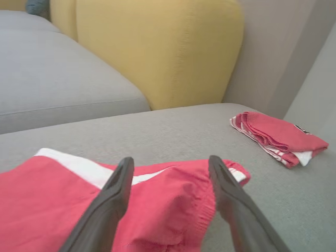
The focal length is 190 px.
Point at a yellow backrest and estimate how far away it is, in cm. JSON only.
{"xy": [162, 49], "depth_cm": 60.7}
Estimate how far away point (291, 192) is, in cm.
31.4
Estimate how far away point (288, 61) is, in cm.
61.5
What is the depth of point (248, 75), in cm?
72.6
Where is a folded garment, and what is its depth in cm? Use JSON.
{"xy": [278, 135], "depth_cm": 41.6}
